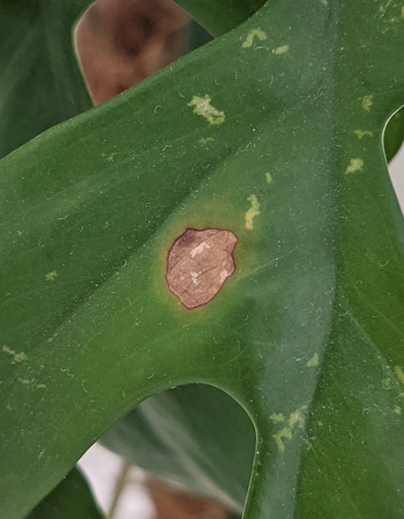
The distance from the pale yellow blotch at (290, 428) to the crispy brown tissue at (200, 265) is 3.4 cm.
The camera is separated from the pale yellow blotch at (290, 428) by 16.3 cm.
In this image, the depth of the crispy brown tissue is roughly 16.8 cm.
The distance separating the spot at pixel (373, 53) and the spot at pixel (387, 46) is roughly 0.3 cm.
The z-distance from the camera to the spot at pixel (103, 237) is 16.4 cm.
